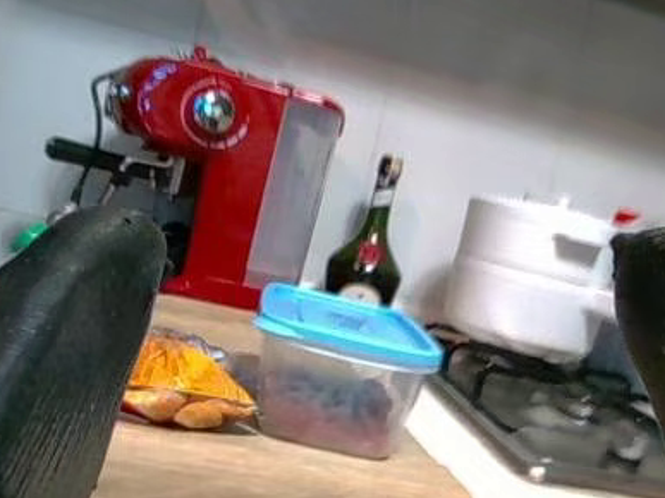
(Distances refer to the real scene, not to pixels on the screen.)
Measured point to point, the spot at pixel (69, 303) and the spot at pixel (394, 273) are 83.6 cm apart.
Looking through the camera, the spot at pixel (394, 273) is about 89.8 cm away.
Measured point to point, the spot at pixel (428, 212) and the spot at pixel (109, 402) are 92.9 cm apart.
